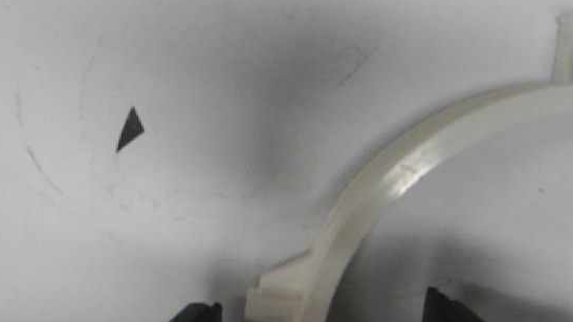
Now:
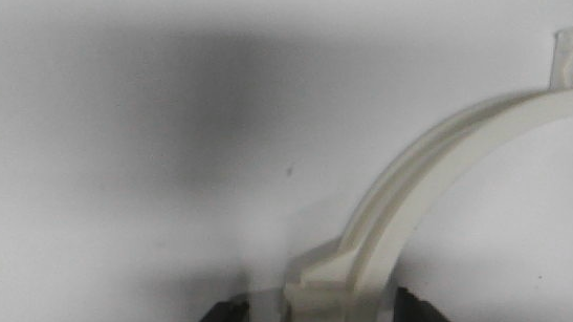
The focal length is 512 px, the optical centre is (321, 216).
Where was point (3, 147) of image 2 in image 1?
out of view
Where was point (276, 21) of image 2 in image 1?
out of view
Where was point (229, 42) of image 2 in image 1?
out of view
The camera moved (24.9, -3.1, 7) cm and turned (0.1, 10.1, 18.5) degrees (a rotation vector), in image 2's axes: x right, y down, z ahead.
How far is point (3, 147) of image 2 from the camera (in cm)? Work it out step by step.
In image 1: out of view, so can't triangulate
Depth by eye ≈ 10.7 cm
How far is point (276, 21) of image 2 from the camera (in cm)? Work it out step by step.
In image 1: out of view, so can't triangulate
Depth by eye ≈ 11.8 cm
